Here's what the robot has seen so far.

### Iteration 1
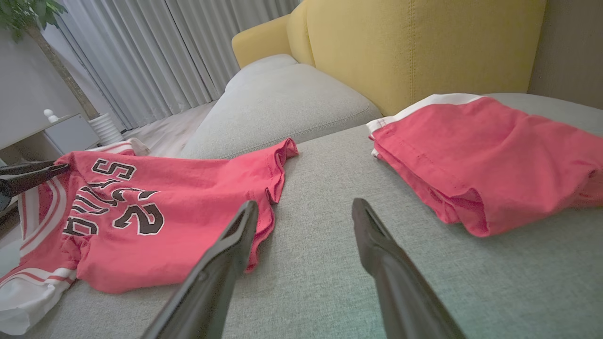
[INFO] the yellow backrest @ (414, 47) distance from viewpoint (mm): 443
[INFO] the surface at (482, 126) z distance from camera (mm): 192
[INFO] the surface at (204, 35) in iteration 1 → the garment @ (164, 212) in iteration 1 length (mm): 3626
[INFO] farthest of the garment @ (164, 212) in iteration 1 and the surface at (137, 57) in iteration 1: surface at (137, 57) in iteration 1

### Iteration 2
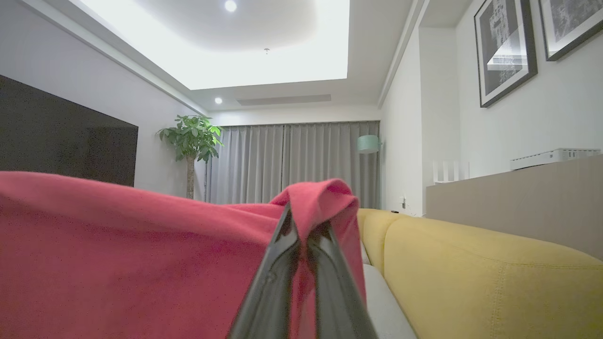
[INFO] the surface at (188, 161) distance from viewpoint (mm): 3387
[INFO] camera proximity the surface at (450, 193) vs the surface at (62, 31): surface at (450, 193)
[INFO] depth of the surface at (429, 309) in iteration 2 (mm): 700
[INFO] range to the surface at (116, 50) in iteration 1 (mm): 2937

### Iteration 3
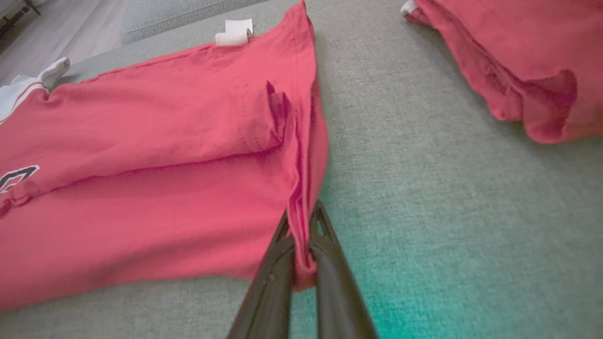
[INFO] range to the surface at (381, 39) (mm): 170
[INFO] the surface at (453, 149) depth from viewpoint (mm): 118
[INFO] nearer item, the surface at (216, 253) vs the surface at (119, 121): surface at (216, 253)
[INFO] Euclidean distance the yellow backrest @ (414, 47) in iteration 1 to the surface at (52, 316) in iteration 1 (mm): 643

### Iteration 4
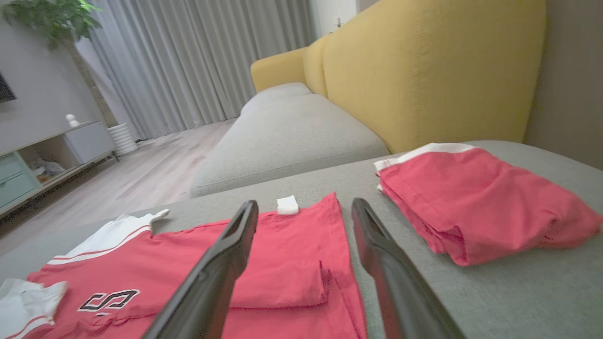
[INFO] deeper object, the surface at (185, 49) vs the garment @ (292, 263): surface at (185, 49)
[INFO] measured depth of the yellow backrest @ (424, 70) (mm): 478
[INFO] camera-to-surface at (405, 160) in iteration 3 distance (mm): 119
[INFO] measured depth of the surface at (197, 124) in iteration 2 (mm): 3343

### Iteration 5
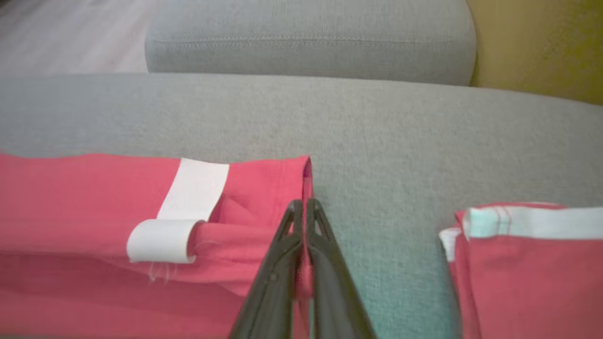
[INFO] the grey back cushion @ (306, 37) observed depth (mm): 336
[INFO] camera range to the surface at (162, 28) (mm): 381
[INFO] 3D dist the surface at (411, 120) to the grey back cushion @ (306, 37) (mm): 225

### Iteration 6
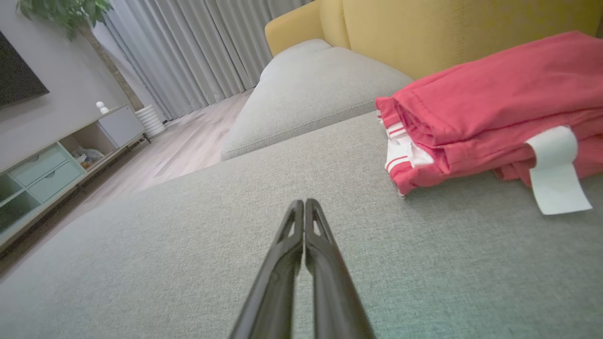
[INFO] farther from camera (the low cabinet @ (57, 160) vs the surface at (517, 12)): low cabinet @ (57, 160)
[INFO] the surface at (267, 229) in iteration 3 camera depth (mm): 113
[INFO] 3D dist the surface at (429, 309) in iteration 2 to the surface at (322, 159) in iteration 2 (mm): 3259
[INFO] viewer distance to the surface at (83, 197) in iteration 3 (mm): 151
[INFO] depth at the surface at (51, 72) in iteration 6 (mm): 2162
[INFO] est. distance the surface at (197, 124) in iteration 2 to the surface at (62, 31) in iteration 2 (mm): 1630
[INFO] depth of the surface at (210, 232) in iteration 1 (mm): 218
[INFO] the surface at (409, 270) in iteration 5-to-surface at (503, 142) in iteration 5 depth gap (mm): 50
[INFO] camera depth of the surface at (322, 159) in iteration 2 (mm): 3846
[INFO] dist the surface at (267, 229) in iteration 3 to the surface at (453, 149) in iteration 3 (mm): 102
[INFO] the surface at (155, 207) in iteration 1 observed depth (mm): 248
